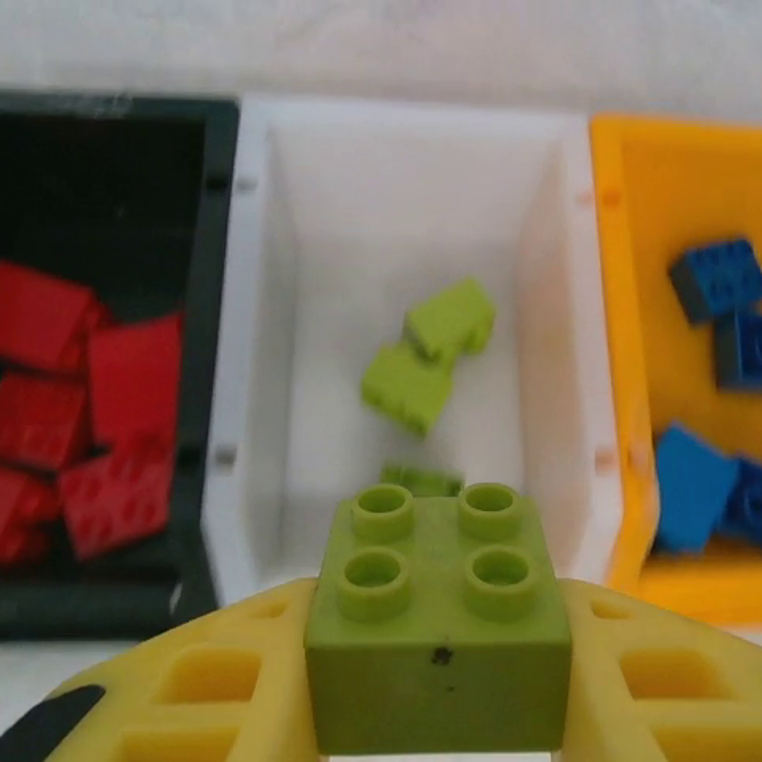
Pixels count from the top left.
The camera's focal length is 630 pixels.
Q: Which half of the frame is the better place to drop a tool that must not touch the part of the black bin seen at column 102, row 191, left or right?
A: right
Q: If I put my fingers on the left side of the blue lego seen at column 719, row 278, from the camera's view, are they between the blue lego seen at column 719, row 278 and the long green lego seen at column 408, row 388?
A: yes
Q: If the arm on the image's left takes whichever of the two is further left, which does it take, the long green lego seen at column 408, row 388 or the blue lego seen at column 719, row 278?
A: the long green lego
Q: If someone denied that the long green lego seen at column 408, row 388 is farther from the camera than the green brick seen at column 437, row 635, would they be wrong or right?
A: wrong
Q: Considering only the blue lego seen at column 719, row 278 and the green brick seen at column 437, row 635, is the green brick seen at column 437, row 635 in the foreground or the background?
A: the foreground
